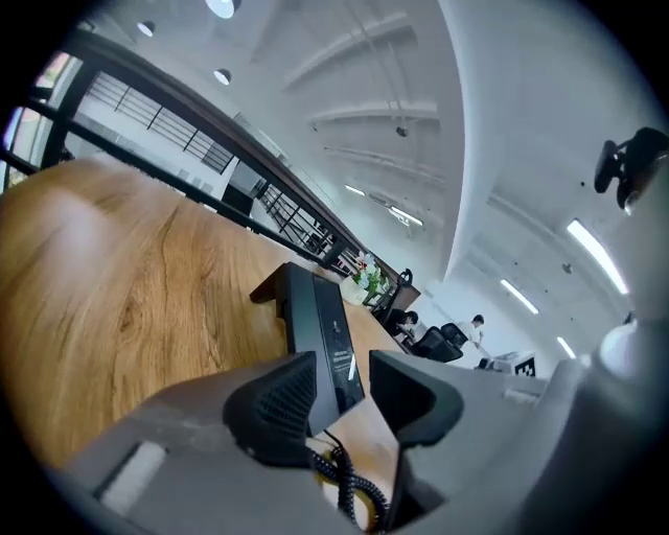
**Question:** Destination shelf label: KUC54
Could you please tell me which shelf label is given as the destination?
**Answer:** The destination shelf label is KUC54.

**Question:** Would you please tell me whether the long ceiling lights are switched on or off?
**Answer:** The long ceiling lights are switched on.

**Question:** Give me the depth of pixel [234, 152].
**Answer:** 36.0 cm

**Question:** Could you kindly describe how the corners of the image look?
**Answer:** The corners of the image are dark, as is common with a wide fisheye-style lens.

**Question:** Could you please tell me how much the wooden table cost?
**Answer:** I'm sorry, but the table's price can't be told from this photo.

